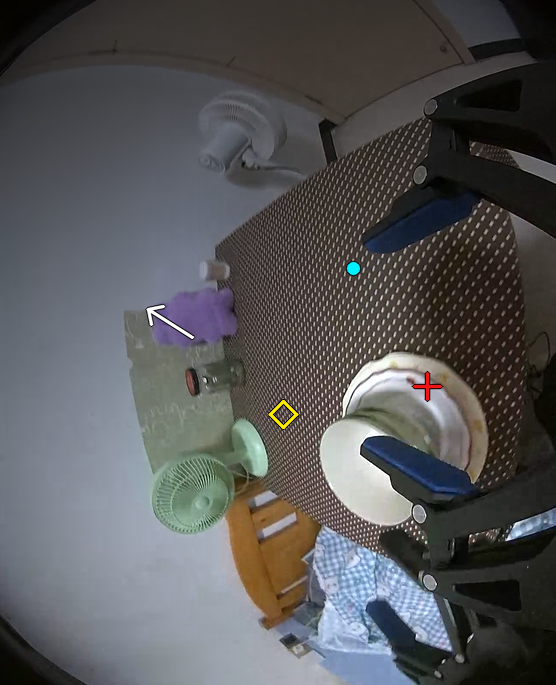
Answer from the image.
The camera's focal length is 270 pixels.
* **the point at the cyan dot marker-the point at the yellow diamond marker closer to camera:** point at the cyan dot marker
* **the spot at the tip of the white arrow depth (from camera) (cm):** 65.5
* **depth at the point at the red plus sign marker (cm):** 24.5
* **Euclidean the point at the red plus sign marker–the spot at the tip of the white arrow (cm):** 66.7
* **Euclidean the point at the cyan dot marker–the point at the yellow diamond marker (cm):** 34.0
